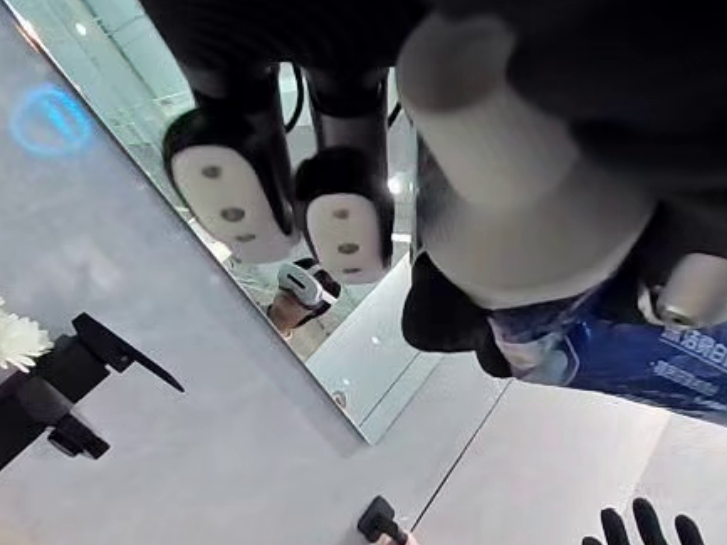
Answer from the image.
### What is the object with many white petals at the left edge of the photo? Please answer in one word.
Flower

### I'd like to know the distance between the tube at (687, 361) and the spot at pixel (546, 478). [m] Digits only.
1.109

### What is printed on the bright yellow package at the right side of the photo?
The package at the right side is blue rather than yellow, and it bears white printed characters that are too blurred to read reliably.

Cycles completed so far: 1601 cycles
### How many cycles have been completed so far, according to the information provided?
A total of 1601 cycles have been completed so far.

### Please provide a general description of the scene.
The photo shows a close, tilted view of black and white robotic hardware beside a blue package with white print. Pale grey and white surfaces surround it, along with a reflective or glass-like panel. A glowing blue ring, a black device and part of a white flower appear towards the left.

